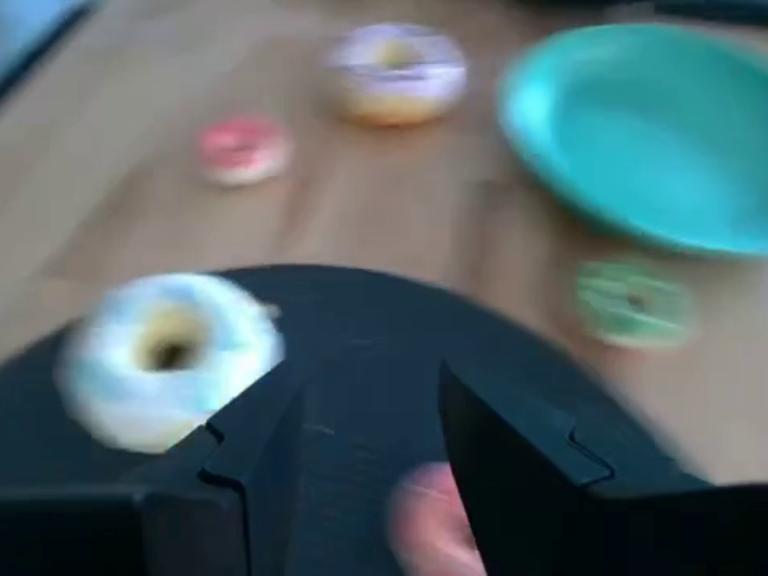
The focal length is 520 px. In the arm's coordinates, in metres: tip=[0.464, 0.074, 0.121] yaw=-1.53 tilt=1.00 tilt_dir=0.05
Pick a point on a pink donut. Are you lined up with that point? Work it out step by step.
Pink donut: pixel (426, 512)
Spot straight below the gripper: (361, 510)
Error right in the picture ≈ 0.021 m
Error up in the picture ≈ -0.007 m
Picture right, in the arm's axes = (cos(yaw), sin(yaw)) = (cos(-1.53), sin(-1.53)) = (0.041, -0.999)
Picture up, in the arm's axes = (-sin(yaw), cos(yaw)) = (0.999, 0.041)
Move = error right × picture right + error up × picture up = 0.021 × (0.041, -0.999) + (-0.007) × (0.999, 0.041) = (-0.006, -0.021) m
Goal = tip + move = (0.464, 0.074) + (-0.006, -0.021) = (0.458, 0.053) m
Distance to move = √((-0.006)² + (-0.021)²) = 0.022 m
Lined up (within 0.02 m)? 0.022 ≥ 0.02, so no
